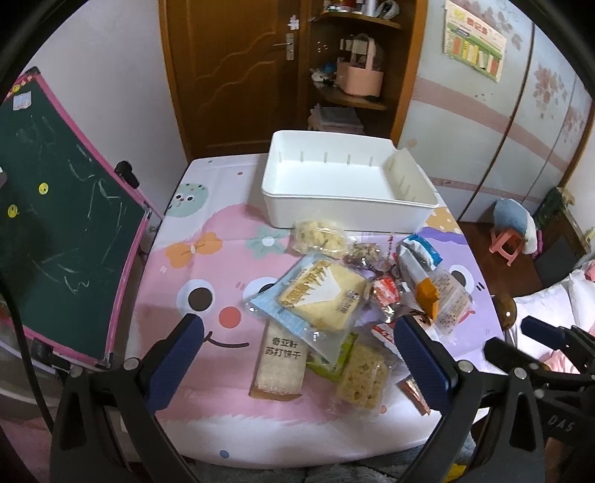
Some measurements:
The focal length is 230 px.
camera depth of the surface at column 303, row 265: 14.0in
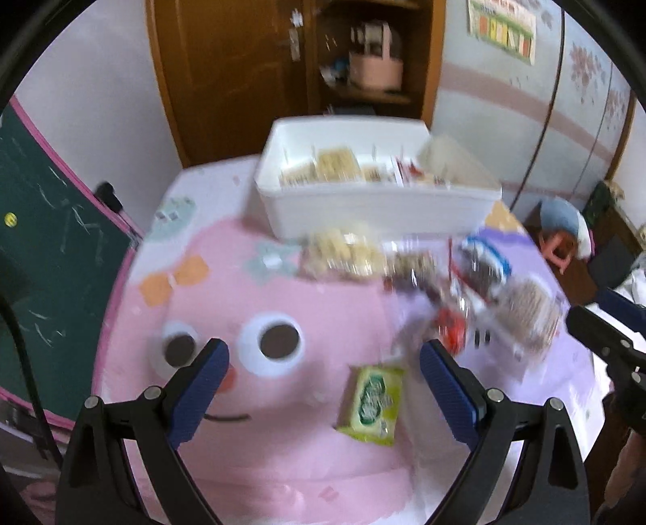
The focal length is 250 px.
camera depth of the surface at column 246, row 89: 41.8in
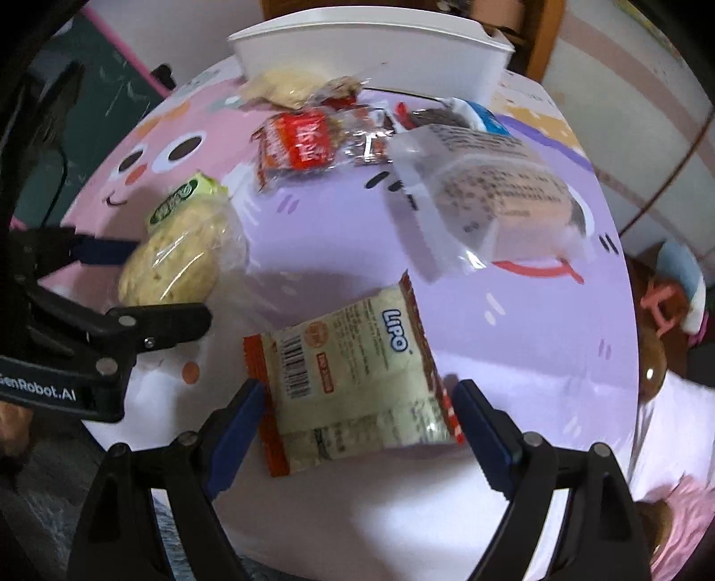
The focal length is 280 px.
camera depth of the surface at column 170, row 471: 2.0in
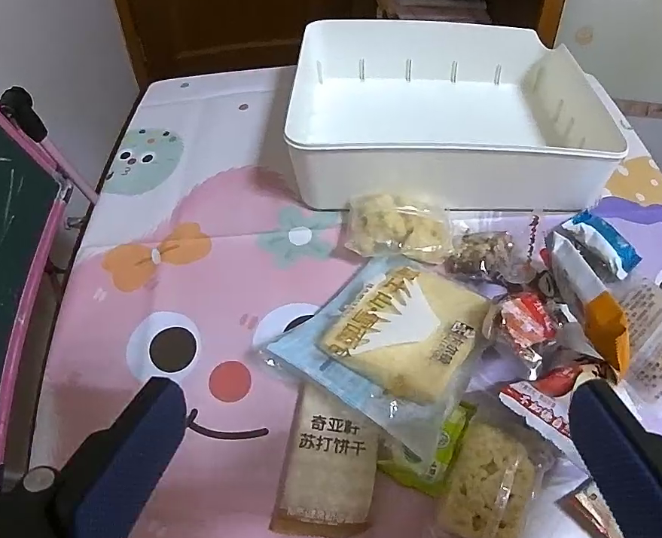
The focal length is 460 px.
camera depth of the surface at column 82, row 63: 46.3in
